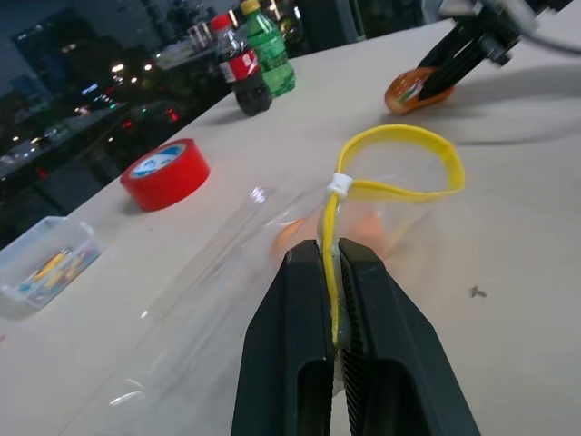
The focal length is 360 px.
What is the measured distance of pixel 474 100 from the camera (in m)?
0.34

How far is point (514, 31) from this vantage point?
0.924 ft

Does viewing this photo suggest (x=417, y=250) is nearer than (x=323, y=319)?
No

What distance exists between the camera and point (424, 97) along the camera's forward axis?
1.171 feet

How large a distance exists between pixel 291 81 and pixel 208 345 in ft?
1.65

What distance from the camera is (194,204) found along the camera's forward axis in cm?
41.9

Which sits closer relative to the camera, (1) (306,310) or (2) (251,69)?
(1) (306,310)

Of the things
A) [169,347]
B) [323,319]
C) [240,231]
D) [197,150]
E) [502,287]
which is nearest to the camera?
[323,319]

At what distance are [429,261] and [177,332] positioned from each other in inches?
6.93

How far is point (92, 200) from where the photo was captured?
58.2 cm

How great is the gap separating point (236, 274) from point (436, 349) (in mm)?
227

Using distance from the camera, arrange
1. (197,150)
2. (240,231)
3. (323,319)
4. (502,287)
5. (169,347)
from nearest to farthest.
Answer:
(323,319), (502,287), (169,347), (240,231), (197,150)

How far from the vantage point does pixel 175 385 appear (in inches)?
8.45

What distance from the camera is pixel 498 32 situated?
0.952 ft

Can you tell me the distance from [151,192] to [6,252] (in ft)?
0.64

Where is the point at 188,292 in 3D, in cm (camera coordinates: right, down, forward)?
(-8.2, 5.4, 28.5)

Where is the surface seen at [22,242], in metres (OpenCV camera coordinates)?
(-0.343, 0.021, 0.451)

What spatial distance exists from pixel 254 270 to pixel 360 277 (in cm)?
20.6

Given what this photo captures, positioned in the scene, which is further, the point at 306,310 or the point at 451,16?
the point at 451,16

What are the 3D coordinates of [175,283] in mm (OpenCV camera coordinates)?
(-97, 50, 301)

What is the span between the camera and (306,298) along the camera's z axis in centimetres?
6.9

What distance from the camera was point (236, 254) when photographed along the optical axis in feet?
0.98

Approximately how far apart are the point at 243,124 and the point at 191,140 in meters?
0.12
